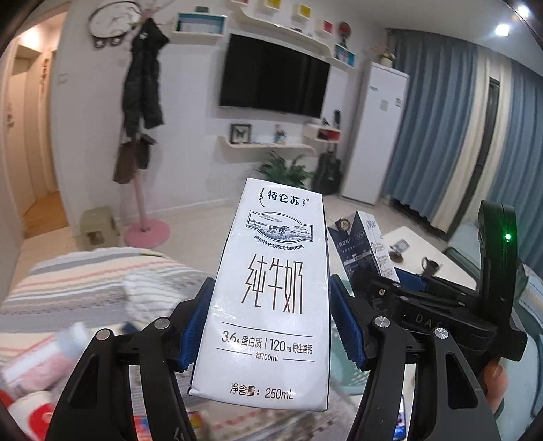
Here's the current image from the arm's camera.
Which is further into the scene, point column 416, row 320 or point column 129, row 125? point column 129, row 125
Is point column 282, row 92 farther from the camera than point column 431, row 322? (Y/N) Y
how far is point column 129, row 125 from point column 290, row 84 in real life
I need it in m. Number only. 1.37
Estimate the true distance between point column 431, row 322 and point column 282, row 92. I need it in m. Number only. 1.93
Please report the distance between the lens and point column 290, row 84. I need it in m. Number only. 1.62
